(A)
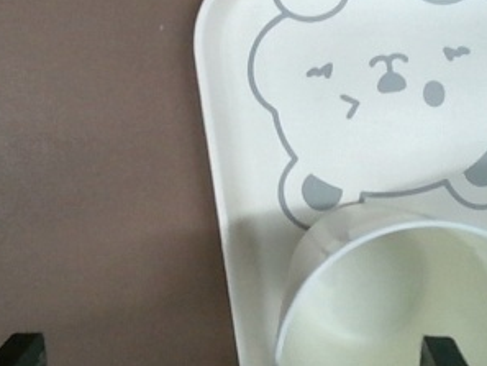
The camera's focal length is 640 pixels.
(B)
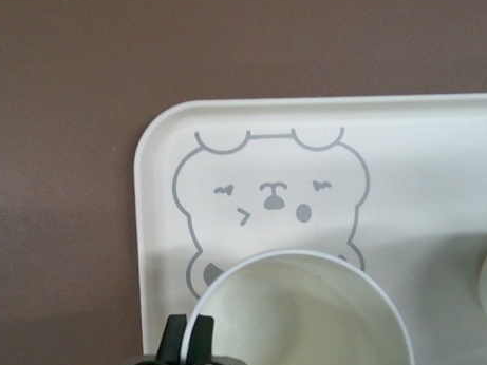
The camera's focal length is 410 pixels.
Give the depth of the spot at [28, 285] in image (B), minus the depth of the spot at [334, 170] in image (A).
-37 mm
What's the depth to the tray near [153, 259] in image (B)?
Approximately 204 mm
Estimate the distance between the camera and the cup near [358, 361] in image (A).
Approximately 238 mm
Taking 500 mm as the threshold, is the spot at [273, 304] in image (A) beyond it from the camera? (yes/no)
No
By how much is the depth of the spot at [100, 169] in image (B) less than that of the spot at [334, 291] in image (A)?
35 mm
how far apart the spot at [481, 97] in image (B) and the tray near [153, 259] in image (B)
Approximately 192 mm
